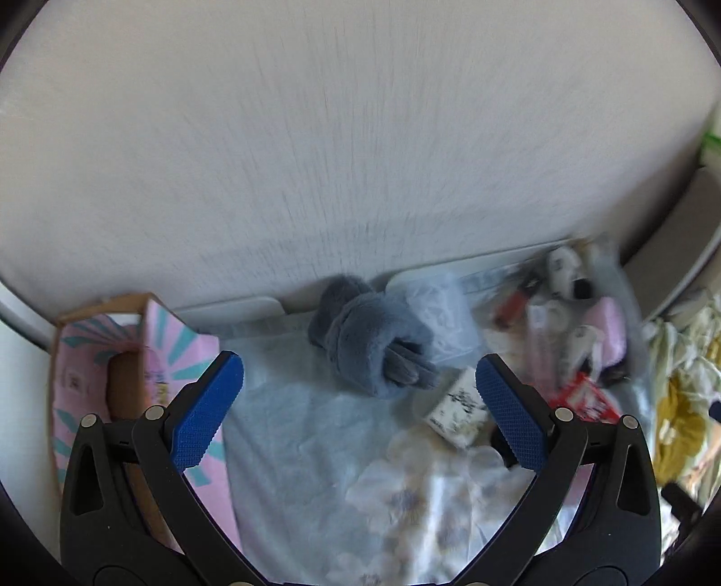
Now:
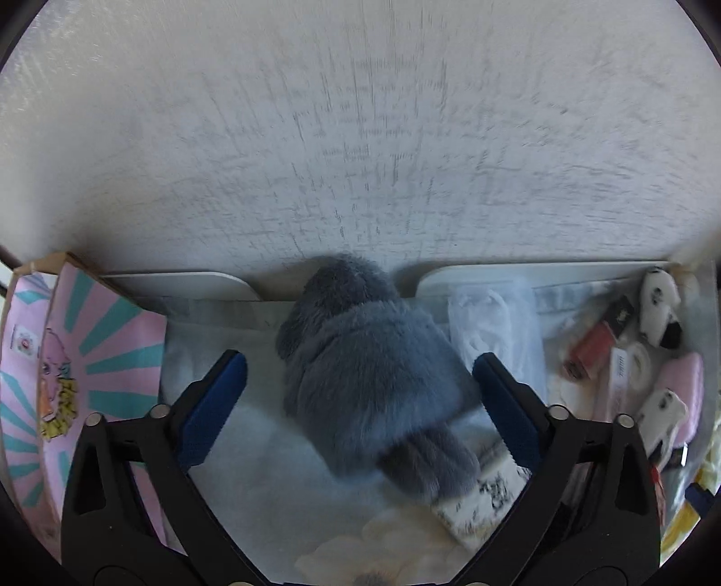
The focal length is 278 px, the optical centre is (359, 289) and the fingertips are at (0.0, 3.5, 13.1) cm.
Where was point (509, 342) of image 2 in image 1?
[448, 312]
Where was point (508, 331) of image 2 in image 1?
[447, 306]
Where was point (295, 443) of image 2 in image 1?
[329, 398]
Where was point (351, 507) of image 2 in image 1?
[375, 435]
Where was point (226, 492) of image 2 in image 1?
[282, 453]
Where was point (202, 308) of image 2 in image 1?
[243, 327]
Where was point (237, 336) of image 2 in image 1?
[274, 340]
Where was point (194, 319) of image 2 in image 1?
[238, 335]
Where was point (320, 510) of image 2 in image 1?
[355, 443]
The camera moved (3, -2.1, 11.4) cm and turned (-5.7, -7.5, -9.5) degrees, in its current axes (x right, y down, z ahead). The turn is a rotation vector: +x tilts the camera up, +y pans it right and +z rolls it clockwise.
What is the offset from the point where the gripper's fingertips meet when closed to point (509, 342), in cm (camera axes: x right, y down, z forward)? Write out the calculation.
Same point in image 1: (448, 312)
Lens distortion: too large to triangulate
Depth by eye ≈ 17.1 cm
Right of the camera ≈ 10.4 cm
Down from the camera ≈ 3.7 cm
From the fingertips = (right, down, depth) - fingertips = (10.4, 3.7, 17.1) - (0.0, 3.5, 13.1) = (10.4, 0.2, 4.0) cm
Between the fingers? no
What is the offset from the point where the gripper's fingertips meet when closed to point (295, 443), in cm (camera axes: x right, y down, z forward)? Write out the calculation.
Same point in image 1: (329, 398)
Lens distortion: too large to triangulate
Depth by eye ≈ 16.3 cm
Right of the camera ≈ -4.4 cm
Down from the camera ≈ 10.4 cm
From the fingertips = (right, down, depth) - fingertips = (-4.4, 10.4, 16.3) - (0.0, 3.5, 13.1) = (-4.4, 6.9, 3.2) cm
Between the fingers? no
